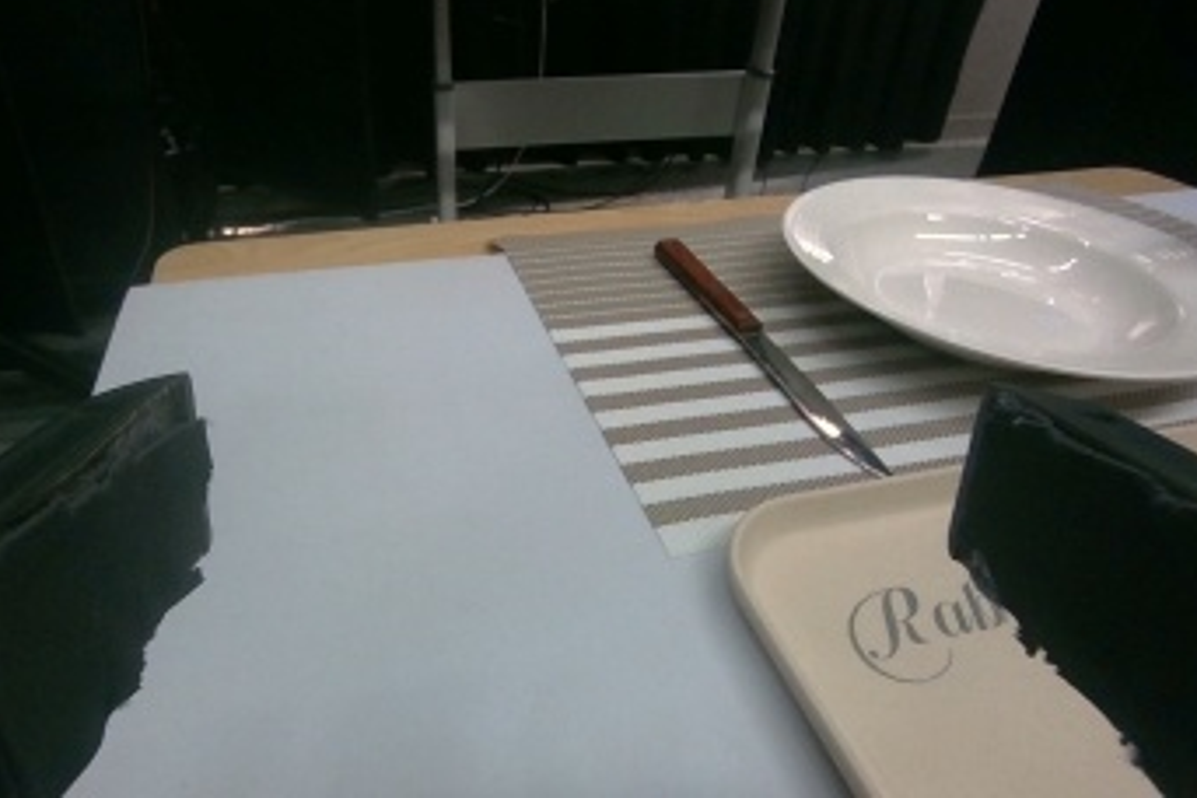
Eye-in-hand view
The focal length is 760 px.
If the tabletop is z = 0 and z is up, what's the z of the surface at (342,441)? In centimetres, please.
0.0
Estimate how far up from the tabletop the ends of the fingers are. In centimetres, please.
12.6
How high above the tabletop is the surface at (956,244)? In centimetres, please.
1.7
